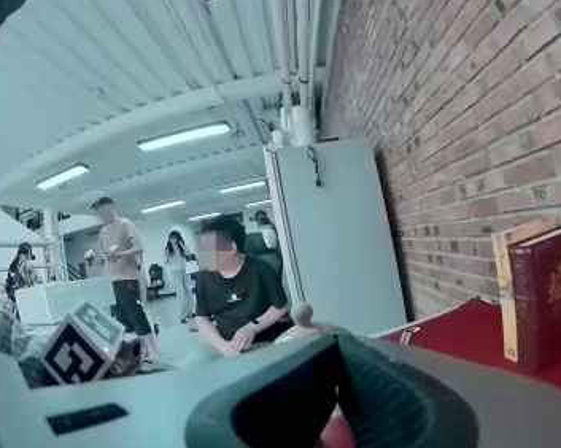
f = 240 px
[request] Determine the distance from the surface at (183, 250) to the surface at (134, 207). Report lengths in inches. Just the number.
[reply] 55.7
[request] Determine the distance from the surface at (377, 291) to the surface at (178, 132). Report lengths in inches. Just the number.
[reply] 111.5
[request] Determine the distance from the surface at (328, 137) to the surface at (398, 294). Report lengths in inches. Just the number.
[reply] 85.8
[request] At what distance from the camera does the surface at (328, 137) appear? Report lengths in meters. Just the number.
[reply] 2.731
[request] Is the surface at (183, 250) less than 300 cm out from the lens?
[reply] no
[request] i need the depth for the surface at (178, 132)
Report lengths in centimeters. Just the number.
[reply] 282.2
